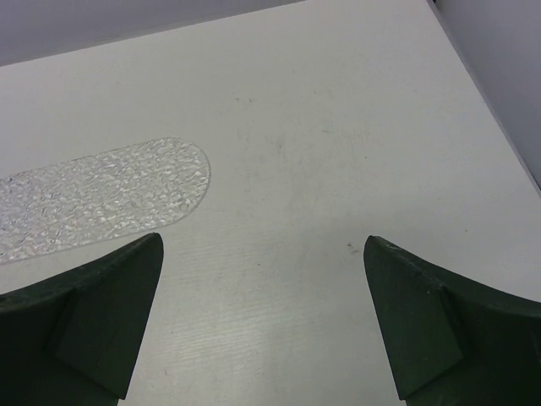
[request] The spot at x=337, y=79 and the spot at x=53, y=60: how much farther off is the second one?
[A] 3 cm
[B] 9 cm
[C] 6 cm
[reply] [B] 9 cm
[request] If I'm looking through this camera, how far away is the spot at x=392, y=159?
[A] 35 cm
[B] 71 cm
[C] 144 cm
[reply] [A] 35 cm
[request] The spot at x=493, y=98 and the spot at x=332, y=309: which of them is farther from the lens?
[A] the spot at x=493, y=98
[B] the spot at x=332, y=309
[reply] [A] the spot at x=493, y=98
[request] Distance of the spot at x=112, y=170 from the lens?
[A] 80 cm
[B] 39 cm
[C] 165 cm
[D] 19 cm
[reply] [B] 39 cm
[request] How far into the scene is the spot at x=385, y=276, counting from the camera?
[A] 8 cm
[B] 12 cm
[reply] [B] 12 cm
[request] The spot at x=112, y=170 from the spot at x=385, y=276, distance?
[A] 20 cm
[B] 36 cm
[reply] [B] 36 cm
